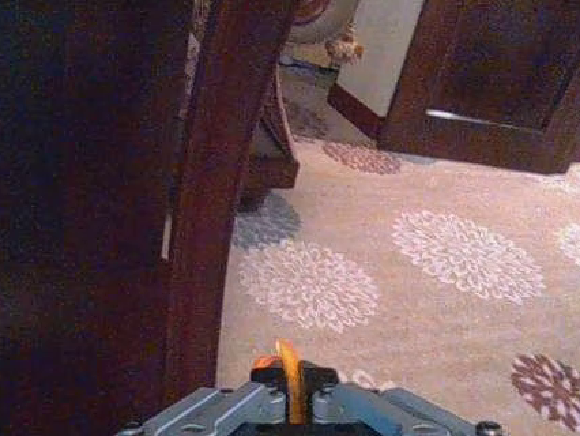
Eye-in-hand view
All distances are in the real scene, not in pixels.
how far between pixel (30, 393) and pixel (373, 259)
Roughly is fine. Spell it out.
eighty-nine centimetres
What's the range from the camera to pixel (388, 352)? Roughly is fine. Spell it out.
one hundred eight centimetres
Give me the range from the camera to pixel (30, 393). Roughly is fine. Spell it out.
seventy-two centimetres
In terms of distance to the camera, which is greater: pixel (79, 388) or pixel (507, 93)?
pixel (507, 93)
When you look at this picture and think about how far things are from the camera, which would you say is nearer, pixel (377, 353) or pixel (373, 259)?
pixel (377, 353)
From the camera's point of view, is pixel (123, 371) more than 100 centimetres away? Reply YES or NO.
NO
